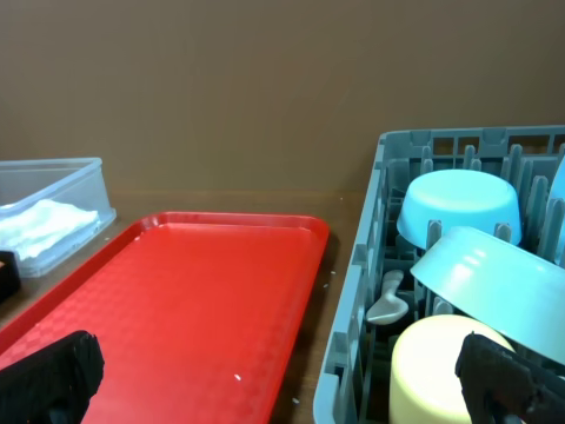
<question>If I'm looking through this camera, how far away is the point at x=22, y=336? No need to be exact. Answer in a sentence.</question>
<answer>Judging by eye, the point at x=22, y=336 is 39 cm from the camera.</answer>
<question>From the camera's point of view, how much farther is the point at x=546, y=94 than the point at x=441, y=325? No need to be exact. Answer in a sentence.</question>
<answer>The depth of the point at x=546, y=94 minus the depth of the point at x=441, y=325 comes out to 28 cm.</answer>
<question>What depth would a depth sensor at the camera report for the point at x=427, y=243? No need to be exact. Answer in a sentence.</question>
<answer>Relative to the camera, the point at x=427, y=243 sits at a depth of 34 cm.</answer>
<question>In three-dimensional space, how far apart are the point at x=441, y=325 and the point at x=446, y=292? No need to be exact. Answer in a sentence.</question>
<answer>The straight-line distance between the point at x=441, y=325 and the point at x=446, y=292 is 3 cm.</answer>
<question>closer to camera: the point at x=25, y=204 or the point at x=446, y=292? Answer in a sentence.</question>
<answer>For the point at x=25, y=204 versus the point at x=446, y=292, closer to the camera is the point at x=446, y=292.</answer>
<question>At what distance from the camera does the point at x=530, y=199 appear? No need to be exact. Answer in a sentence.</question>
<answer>Along the camera's viewing axis, the point at x=530, y=199 is 39 cm out.</answer>
